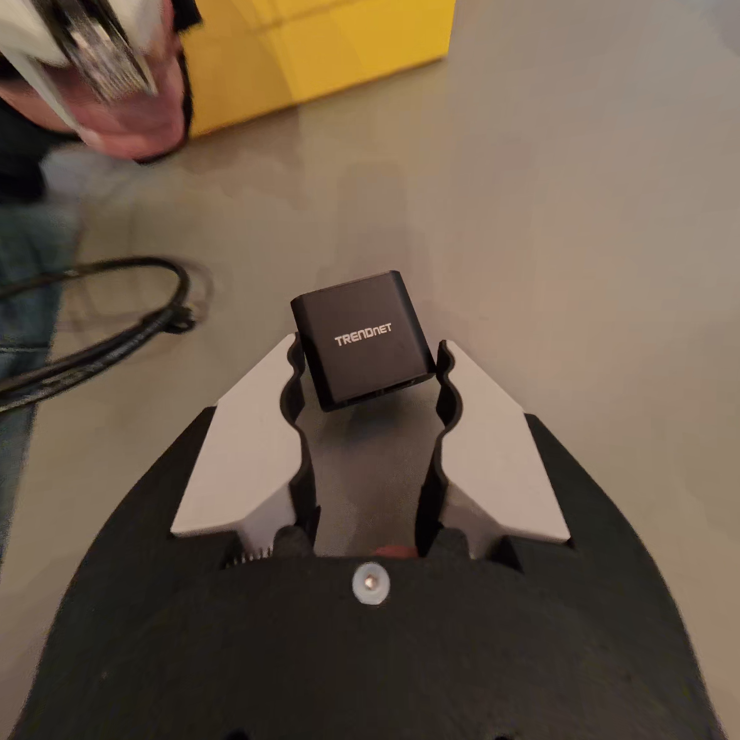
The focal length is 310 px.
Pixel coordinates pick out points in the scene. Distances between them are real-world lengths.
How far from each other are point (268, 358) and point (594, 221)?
21.2cm

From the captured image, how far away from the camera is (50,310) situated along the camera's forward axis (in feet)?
0.899

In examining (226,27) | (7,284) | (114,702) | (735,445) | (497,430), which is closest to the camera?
(114,702)

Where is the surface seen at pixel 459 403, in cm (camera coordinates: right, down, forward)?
(2.7, 1.0, 9.4)

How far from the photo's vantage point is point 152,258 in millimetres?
222

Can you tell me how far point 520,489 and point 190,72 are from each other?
1.110ft

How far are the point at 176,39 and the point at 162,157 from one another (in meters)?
0.127

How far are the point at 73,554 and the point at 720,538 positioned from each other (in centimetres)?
29.8

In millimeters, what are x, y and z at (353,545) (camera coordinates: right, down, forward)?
(-8, 82, 145)

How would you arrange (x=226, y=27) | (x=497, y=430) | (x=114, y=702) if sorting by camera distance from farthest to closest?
1. (x=226, y=27)
2. (x=497, y=430)
3. (x=114, y=702)

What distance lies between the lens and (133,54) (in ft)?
0.266

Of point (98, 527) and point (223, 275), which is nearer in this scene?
point (98, 527)

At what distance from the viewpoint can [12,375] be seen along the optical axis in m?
0.244

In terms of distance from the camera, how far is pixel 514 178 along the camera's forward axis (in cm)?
21.4

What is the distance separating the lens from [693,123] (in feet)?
0.692

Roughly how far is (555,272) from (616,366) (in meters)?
0.063

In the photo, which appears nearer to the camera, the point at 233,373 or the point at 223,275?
the point at 233,373

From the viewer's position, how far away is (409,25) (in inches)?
9.45

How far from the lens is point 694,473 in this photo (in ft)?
0.452

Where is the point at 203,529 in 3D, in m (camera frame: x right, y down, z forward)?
(-0.033, 0.031, 0.061)

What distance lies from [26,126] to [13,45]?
0.177m

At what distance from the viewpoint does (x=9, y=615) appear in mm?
151

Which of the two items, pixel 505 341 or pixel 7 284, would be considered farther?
pixel 7 284
